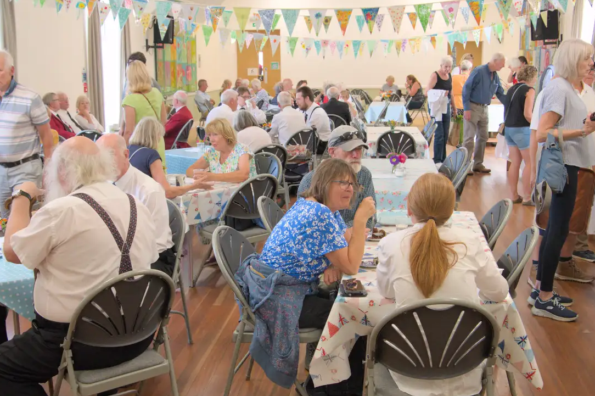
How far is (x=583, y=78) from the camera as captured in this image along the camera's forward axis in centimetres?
379

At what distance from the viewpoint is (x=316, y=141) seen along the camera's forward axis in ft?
24.5

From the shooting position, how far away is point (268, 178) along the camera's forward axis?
14.2 ft

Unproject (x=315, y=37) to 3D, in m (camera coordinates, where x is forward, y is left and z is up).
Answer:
(16.90, -0.48, 4.23)

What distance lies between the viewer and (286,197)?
19.7ft

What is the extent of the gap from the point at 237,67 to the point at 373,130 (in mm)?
11235

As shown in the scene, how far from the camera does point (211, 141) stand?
4.65 metres

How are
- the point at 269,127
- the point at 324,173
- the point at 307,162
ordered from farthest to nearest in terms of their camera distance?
the point at 269,127, the point at 307,162, the point at 324,173

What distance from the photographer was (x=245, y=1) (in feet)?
56.1

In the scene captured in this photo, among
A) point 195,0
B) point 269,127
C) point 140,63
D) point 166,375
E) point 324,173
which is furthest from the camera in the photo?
point 195,0

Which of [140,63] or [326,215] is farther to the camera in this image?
[140,63]

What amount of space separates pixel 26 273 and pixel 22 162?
1.63 metres

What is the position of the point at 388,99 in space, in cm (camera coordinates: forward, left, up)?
(1340, -190, 205)

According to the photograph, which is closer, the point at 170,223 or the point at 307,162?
the point at 170,223

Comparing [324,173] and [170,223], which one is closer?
[324,173]

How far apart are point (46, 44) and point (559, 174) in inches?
280

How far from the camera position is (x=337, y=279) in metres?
2.67

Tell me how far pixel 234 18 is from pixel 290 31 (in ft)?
23.4

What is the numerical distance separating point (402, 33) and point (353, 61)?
151 centimetres

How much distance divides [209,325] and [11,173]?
1.60m

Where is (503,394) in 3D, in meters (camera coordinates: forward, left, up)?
(3.08, -0.98, -0.93)

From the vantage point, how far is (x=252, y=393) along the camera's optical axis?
3.12 meters

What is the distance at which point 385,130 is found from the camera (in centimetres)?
769
